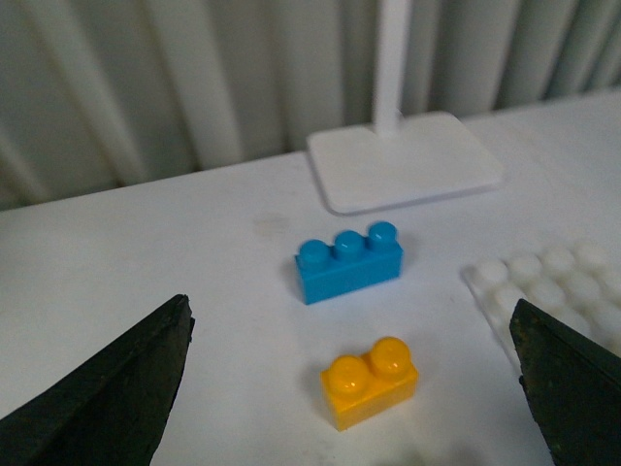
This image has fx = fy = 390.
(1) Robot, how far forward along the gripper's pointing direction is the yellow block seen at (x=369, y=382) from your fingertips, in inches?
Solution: 3.6 in.
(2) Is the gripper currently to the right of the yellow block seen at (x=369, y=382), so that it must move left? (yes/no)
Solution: No.
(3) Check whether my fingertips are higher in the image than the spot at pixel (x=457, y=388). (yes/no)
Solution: Yes.
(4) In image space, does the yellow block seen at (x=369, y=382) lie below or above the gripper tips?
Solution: Below.
